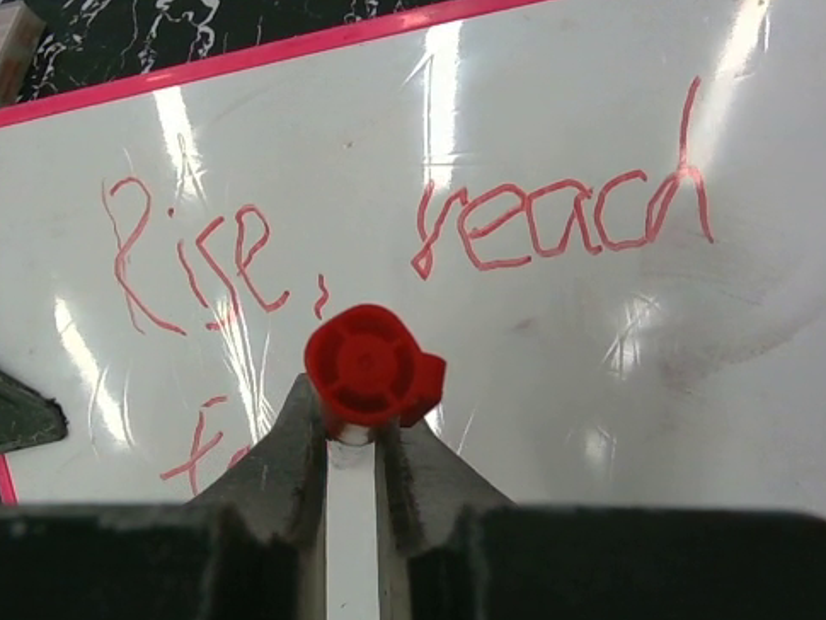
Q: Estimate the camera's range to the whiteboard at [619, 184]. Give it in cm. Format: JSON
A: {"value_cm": 19.5}
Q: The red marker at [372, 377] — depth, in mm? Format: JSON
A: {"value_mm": 86}
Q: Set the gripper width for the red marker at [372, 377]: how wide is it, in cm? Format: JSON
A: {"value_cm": 1.5}
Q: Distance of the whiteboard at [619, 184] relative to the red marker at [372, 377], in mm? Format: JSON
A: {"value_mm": 139}
